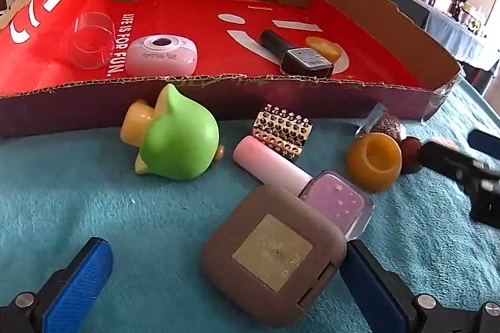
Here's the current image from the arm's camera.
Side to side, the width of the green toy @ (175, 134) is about 0.039 m.
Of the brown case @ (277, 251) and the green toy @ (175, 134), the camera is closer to the brown case.
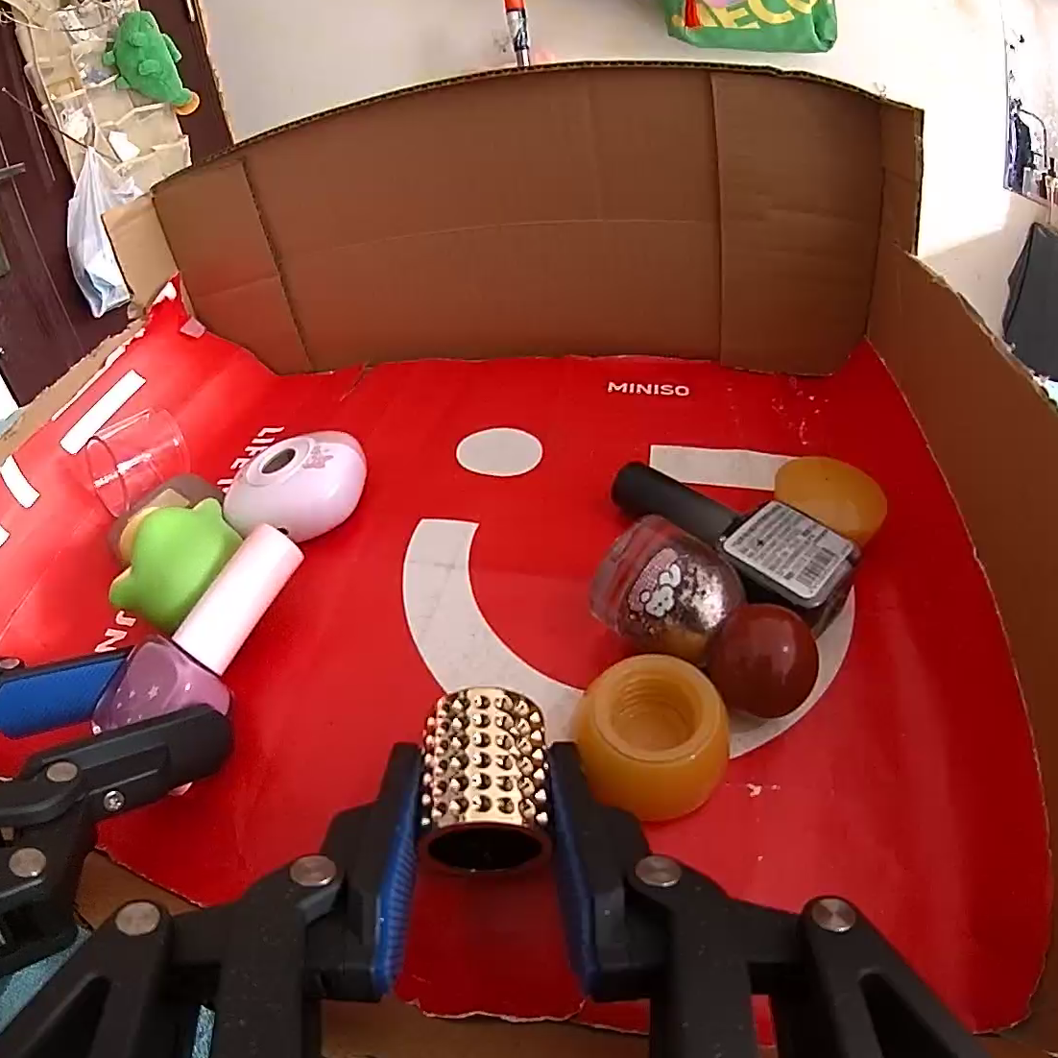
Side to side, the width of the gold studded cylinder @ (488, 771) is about 0.023 m.
